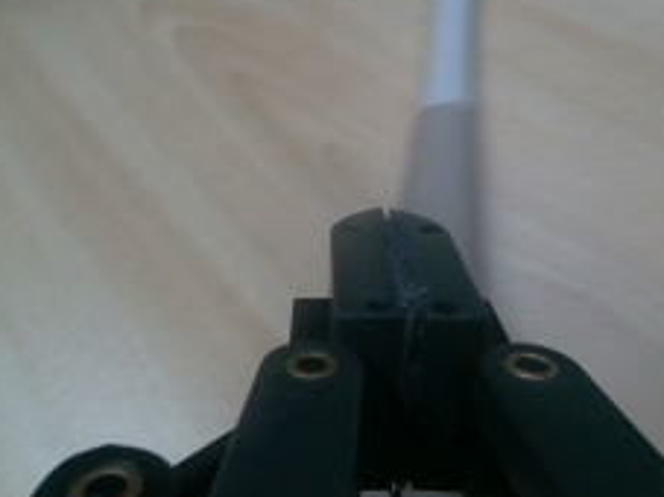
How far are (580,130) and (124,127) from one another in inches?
5.49

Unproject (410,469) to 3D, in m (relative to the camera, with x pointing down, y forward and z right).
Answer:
(0.027, 0.080, 0.010)

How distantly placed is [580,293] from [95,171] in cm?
14.5

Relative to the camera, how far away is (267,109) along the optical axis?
0.198 meters

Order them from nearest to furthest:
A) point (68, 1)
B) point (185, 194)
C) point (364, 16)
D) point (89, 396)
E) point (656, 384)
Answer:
point (656, 384), point (89, 396), point (185, 194), point (364, 16), point (68, 1)

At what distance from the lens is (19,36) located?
0.253 metres

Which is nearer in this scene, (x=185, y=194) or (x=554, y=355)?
(x=554, y=355)

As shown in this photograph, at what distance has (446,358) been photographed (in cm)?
7.8

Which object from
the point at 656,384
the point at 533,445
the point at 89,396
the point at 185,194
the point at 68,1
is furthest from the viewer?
the point at 68,1

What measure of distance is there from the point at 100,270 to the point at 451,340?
0.409 ft

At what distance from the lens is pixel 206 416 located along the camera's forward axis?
0.144 m

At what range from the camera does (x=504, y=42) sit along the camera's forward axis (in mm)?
194

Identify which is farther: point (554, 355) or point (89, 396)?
point (89, 396)

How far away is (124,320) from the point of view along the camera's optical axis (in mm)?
163

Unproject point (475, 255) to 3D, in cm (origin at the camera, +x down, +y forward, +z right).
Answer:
(0.2, 15.4, 3.4)

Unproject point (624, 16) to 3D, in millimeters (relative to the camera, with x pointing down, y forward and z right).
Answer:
(-70, 190, 88)

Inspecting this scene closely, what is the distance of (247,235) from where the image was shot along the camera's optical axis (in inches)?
6.74

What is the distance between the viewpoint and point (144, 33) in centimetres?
23.6

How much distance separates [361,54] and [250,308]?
0.311 feet

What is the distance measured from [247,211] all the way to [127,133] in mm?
59

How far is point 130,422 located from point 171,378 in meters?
0.013

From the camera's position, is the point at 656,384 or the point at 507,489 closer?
the point at 507,489

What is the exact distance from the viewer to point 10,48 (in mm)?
249
